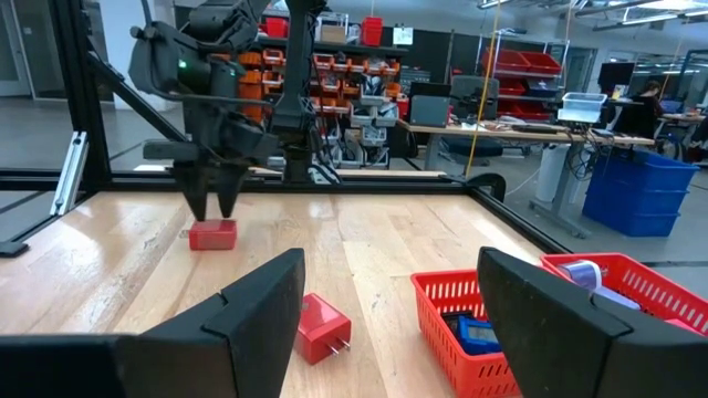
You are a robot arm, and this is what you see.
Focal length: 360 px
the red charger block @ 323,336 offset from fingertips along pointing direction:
150 millimetres
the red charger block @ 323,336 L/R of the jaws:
left
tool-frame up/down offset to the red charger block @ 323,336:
161 millimetres down
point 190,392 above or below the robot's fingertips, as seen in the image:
below
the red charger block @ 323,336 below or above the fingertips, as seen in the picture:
below
